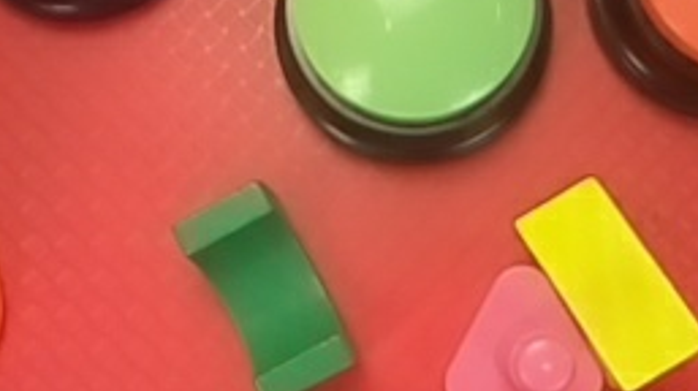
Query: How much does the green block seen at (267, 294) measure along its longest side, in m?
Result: 0.059
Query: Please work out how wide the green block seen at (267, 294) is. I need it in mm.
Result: 28
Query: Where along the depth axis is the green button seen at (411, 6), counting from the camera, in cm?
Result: 25.4
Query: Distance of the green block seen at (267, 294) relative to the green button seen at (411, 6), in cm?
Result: 9.2
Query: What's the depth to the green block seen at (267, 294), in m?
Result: 0.262
